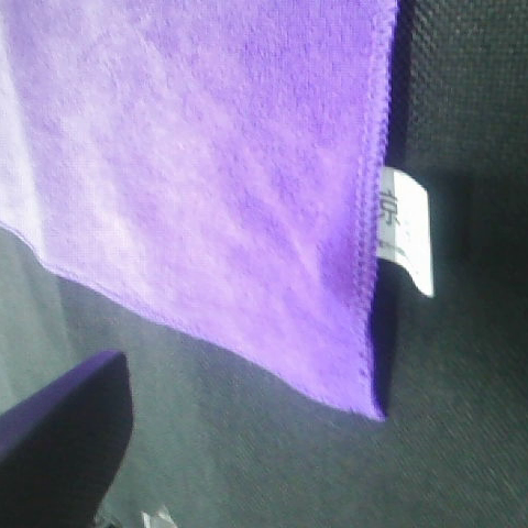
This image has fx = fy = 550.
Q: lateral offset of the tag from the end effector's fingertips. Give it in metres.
right by 0.019

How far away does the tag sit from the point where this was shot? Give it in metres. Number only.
0.132

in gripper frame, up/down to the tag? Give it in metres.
up by 0.028

